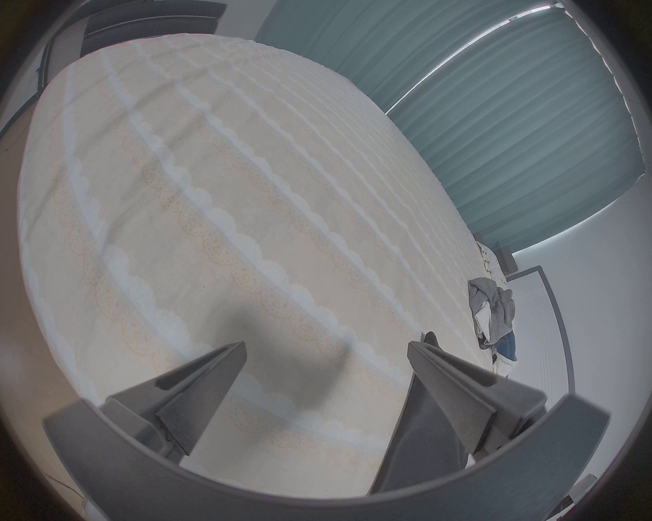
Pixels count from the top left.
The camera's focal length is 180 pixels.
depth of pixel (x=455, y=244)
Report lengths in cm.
About 54.4 cm.
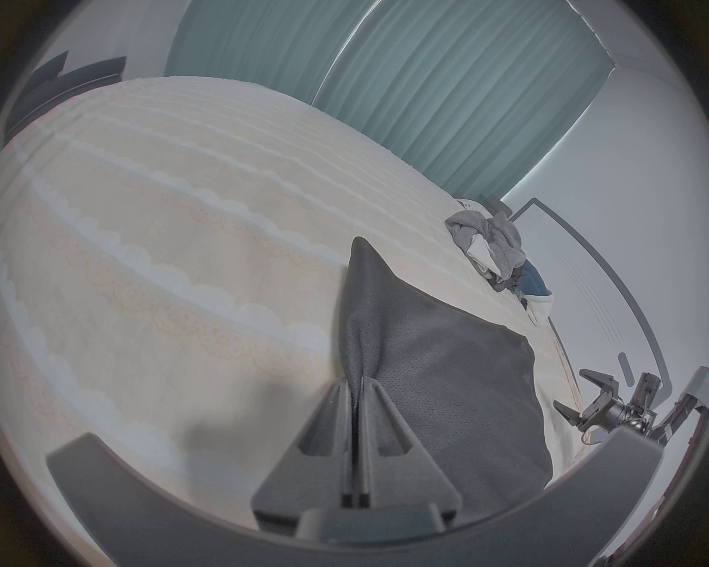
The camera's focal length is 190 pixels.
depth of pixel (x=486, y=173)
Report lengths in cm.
About 126.4 cm.
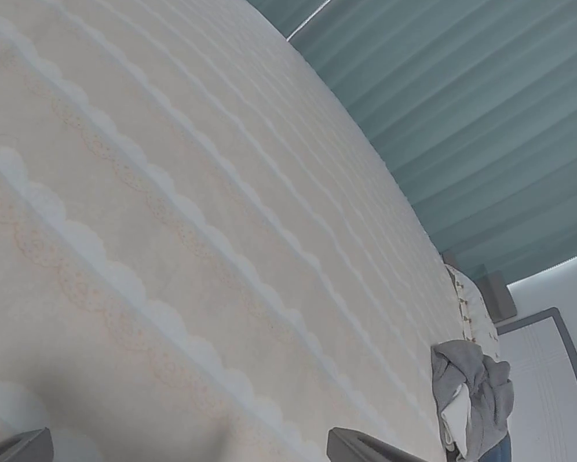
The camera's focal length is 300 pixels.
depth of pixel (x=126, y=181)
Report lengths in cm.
About 16.1 cm.
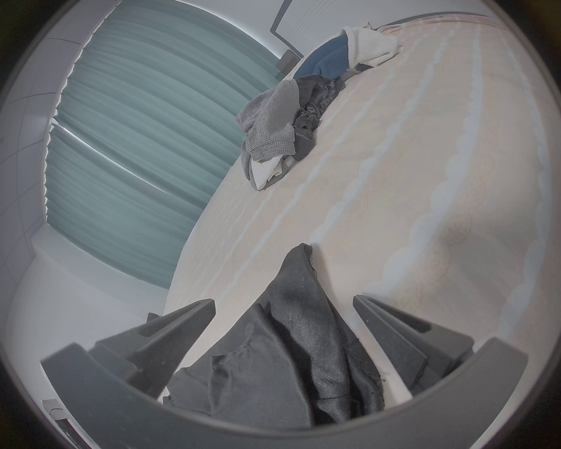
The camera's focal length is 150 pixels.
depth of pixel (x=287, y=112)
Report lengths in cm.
About 24.4 cm.
